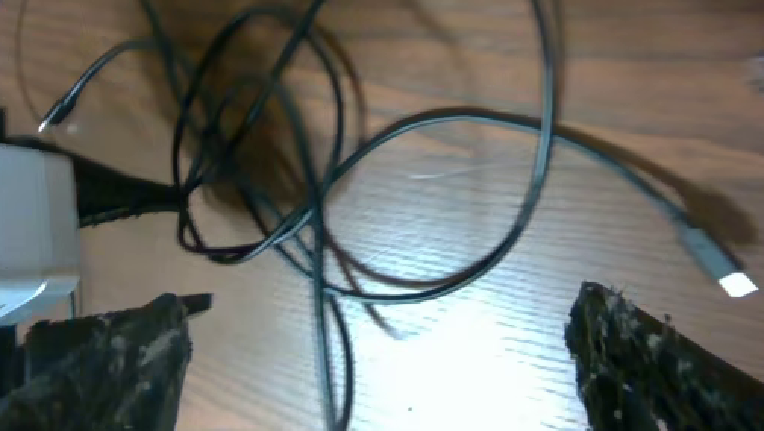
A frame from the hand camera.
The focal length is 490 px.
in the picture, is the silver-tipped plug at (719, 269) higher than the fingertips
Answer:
yes
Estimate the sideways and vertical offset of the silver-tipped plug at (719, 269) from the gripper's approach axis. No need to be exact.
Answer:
14 centimeters to the right, 5 centimeters down
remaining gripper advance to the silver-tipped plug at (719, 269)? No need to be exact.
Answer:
8 centimeters
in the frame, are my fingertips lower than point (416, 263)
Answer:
yes
